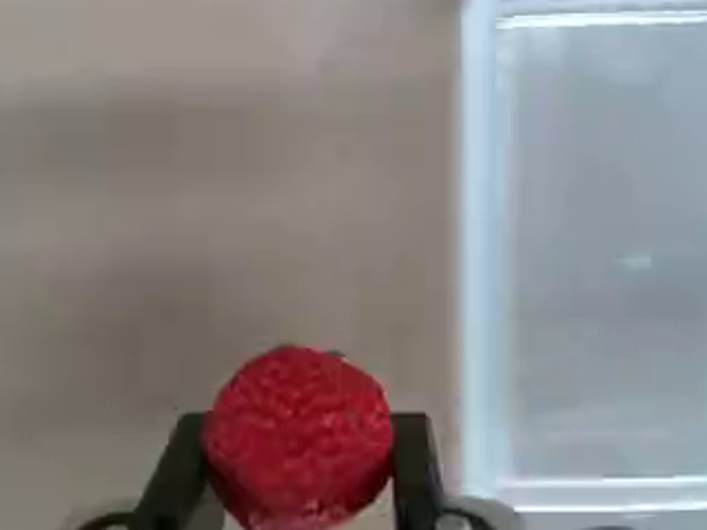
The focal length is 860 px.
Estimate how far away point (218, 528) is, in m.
0.145
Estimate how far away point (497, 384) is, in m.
0.290
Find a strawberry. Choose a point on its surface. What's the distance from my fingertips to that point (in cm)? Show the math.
Where the fingertips would meet: at (310, 448), depth ≈ 15.6 cm
Strawberry: at (298, 437), depth ≈ 13.6 cm
Ahead = object depth - fingertip depth = 13.6 - 15.6 = -2.0 cm
Right of the fingertips ≈ -0.1 cm
Down from the fingertips ≈ -0.9 cm
Distance = √(ahead² + right² + down²) = √((-2.0)² + (-0.1)² + (-0.9)²) = 2.2 cm
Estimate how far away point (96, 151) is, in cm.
27.7
